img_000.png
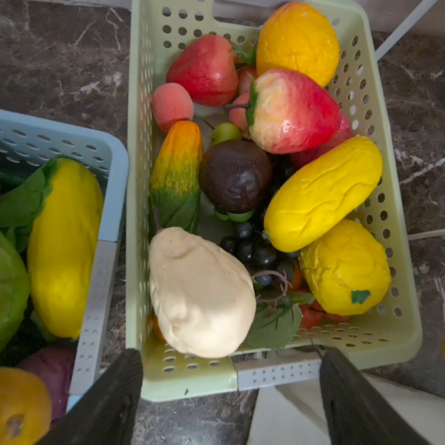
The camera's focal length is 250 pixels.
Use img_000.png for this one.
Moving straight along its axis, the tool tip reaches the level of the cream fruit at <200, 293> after 5.5 centimeters.
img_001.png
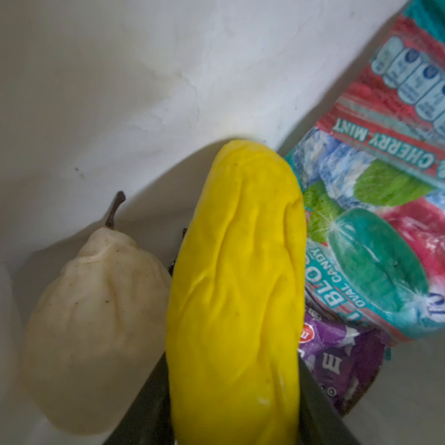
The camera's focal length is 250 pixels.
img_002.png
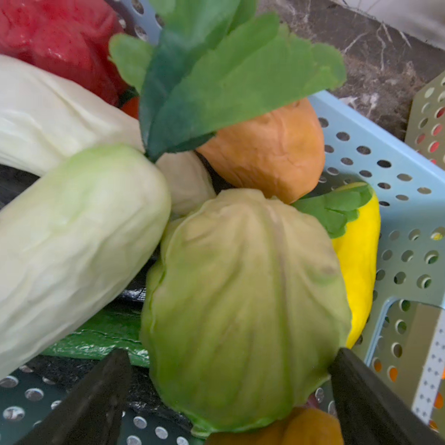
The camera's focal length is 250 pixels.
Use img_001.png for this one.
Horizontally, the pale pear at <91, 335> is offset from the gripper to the left.
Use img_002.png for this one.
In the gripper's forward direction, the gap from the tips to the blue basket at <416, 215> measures 8.5 centimeters.
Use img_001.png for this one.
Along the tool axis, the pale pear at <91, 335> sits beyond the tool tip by 1.2 centimeters.
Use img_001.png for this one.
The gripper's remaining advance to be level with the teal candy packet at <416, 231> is 2.3 centimeters.
